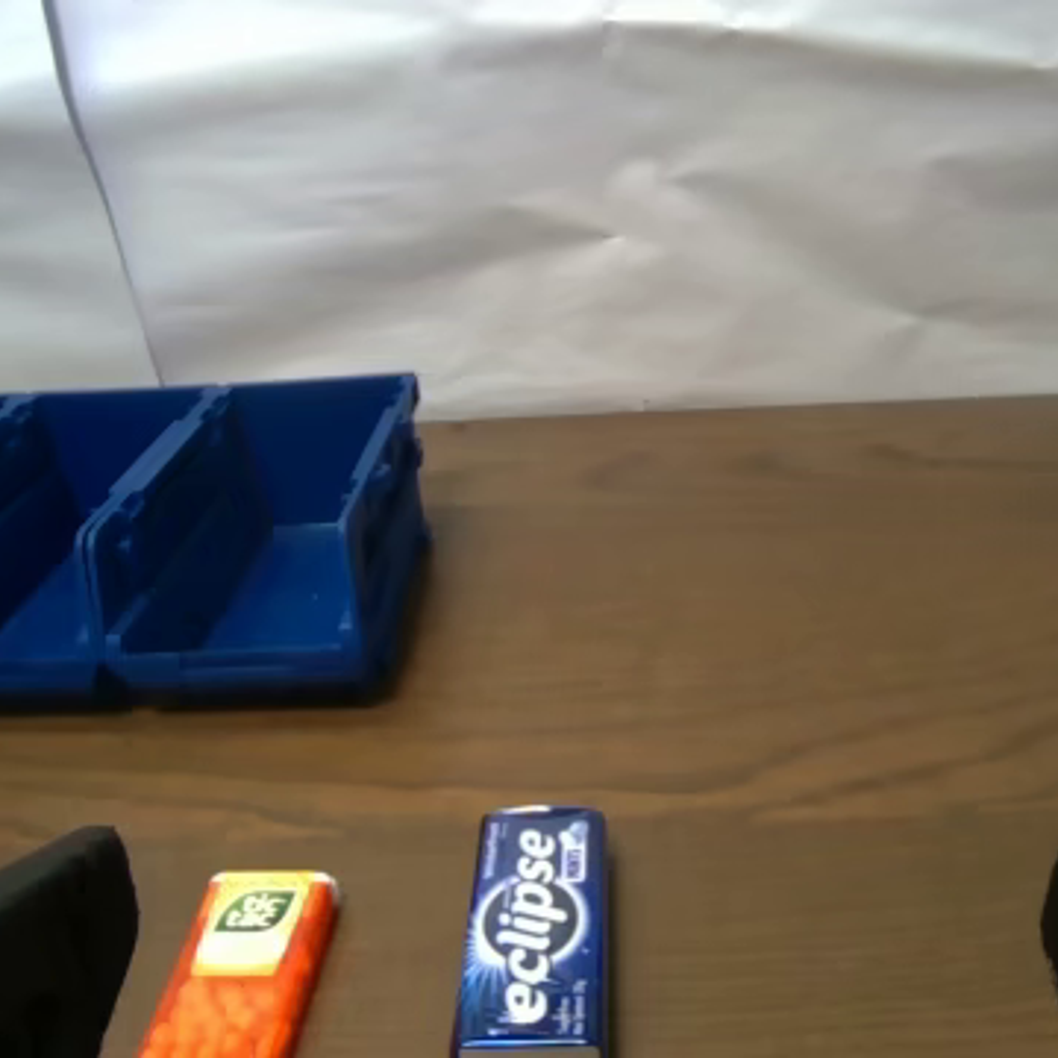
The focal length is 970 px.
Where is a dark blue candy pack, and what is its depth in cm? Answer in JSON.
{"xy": [533, 980], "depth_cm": 24.4}
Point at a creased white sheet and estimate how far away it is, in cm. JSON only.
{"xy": [639, 204], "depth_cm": 53.5}
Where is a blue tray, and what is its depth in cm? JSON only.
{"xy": [136, 539], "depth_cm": 36.6}
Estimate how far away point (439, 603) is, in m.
0.441
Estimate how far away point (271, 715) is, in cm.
37.9
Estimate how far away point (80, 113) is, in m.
0.516
